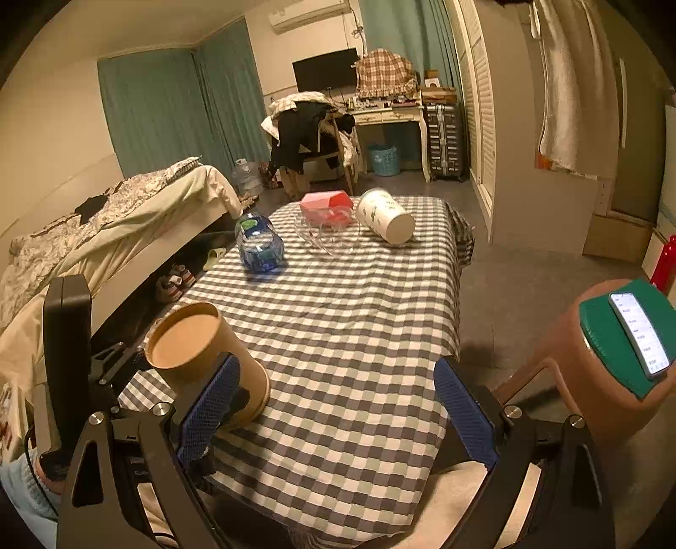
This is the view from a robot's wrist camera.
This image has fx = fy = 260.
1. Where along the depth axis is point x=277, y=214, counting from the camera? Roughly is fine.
~60 cm
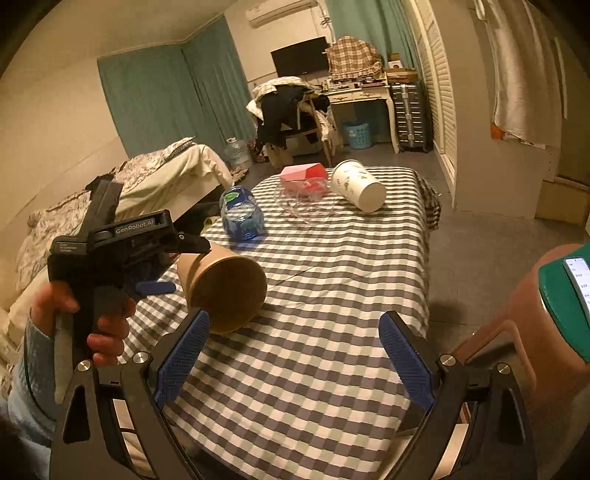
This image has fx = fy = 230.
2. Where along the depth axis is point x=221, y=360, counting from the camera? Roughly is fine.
~20 cm
